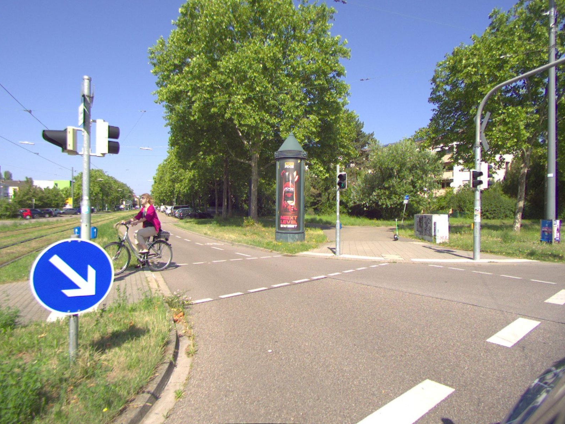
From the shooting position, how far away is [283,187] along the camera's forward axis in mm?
17240

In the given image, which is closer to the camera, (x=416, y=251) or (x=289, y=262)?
(x=289, y=262)

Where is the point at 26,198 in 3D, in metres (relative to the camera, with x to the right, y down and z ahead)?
(-54.97, -2.84, 72.27)

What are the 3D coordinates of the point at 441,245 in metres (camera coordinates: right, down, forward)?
(7.35, 1.47, 16.67)

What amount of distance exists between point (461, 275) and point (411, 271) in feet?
3.66

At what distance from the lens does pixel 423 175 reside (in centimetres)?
4023

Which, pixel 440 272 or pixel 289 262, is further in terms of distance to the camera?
pixel 289 262

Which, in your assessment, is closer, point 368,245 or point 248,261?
point 248,261

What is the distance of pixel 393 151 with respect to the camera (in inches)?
1470

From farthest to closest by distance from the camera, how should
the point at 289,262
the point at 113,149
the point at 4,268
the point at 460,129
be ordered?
the point at 460,129, the point at 289,262, the point at 4,268, the point at 113,149

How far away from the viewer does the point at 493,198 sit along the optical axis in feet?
152

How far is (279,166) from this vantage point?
687 inches

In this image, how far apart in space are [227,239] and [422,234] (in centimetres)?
1099

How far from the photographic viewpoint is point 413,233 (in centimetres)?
2298

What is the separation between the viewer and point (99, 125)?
602cm

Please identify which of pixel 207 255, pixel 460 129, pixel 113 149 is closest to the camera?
pixel 113 149

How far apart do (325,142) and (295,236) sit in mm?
8734

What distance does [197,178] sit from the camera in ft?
144

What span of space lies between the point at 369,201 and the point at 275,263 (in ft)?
101

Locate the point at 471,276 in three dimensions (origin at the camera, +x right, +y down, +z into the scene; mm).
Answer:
(4504, 1475, 8660)

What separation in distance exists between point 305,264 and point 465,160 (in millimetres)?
15762

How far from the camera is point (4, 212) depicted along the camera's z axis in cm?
4321

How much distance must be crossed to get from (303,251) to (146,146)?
104 feet
